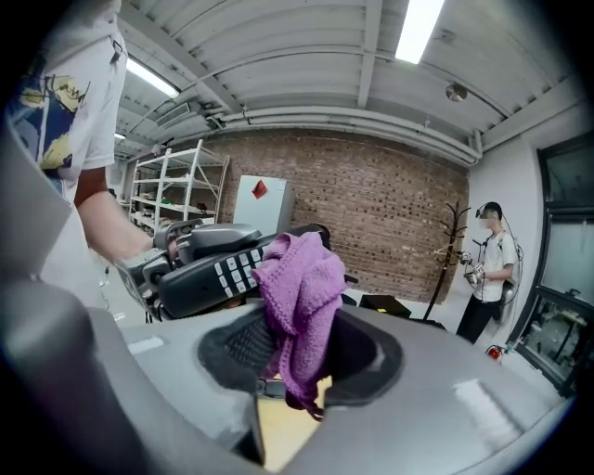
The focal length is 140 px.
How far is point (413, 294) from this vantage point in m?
1.63

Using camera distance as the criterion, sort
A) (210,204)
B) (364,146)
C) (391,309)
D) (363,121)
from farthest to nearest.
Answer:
(210,204)
(364,146)
(363,121)
(391,309)

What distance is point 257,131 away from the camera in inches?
77.07

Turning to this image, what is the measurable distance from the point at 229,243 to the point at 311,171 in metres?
1.95

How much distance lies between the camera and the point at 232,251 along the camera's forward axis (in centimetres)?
11.8

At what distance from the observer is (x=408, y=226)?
5.226ft

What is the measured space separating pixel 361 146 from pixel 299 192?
3.591 feet

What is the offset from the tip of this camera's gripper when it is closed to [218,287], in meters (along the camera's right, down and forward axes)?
(-0.064, -0.009, 0.000)

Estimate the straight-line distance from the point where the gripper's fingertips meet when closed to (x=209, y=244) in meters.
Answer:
0.10

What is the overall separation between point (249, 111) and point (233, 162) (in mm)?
872

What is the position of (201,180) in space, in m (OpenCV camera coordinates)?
(-1.813, -1.024, 2.160)

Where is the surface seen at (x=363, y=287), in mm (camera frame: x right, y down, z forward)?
(875, 713, 1793)

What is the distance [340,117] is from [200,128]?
2.52 m

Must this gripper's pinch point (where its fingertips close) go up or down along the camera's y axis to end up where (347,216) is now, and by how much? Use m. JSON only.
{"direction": "up", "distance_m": 0.309}

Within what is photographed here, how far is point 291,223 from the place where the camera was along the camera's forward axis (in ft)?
6.40

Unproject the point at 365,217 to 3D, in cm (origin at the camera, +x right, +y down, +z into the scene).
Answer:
(84.2, -24.2, 172.0)

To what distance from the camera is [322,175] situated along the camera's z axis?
180.2cm

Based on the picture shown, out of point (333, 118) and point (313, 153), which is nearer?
point (333, 118)

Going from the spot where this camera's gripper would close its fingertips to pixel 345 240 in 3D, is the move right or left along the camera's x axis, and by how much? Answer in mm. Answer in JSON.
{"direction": "right", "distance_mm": 606}

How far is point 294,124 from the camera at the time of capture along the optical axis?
1.67m

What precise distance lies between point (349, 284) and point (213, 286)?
6.536ft

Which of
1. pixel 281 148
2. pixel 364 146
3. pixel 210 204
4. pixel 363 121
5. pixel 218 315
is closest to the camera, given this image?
pixel 218 315

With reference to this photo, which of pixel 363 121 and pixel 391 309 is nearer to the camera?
pixel 391 309

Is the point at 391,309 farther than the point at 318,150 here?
No

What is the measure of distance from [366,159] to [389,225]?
3.113 feet

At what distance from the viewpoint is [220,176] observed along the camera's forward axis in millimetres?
2124

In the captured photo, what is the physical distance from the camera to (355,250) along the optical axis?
1785mm
